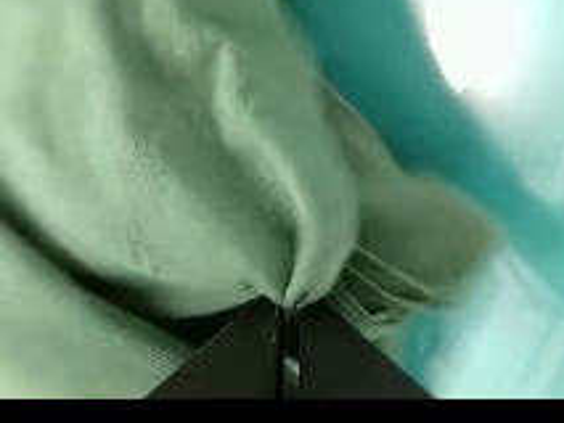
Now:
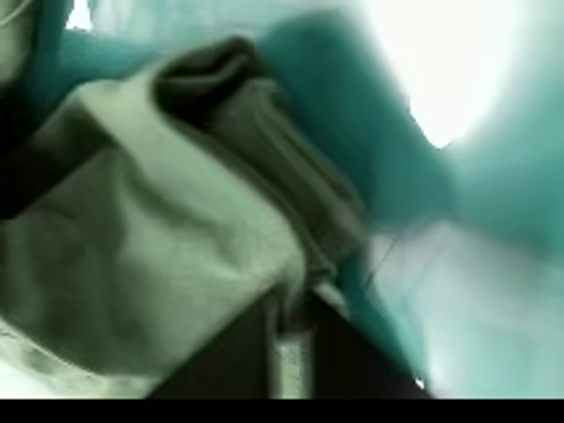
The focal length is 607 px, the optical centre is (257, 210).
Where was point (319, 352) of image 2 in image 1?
on the gripper
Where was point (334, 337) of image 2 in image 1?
on the gripper
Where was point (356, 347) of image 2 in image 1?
on the gripper
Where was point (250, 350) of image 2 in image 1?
on the gripper
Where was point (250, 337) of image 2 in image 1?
on the gripper
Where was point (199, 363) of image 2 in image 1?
on the gripper
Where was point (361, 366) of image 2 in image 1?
on the gripper
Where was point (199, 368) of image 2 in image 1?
on the gripper
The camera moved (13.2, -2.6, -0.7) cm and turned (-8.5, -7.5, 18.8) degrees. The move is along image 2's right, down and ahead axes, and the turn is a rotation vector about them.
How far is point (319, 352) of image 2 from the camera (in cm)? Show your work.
Match in image 1: it moves with the camera, so can't triangulate
Estimated depth ~ 12.7 cm
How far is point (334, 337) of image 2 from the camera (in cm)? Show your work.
Match in image 1: it moves with the camera, so can't triangulate
Estimated depth ~ 12.9 cm
